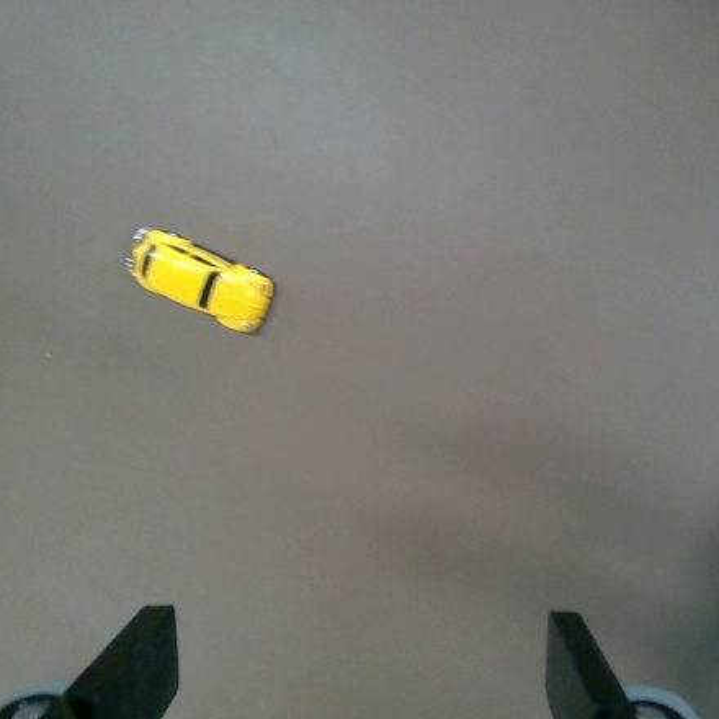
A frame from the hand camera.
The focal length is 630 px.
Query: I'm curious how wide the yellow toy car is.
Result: 4.5 centimetres
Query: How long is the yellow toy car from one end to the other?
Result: 10.6 centimetres
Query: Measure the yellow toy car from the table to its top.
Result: 3.8 centimetres
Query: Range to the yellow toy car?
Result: 45.5 centimetres
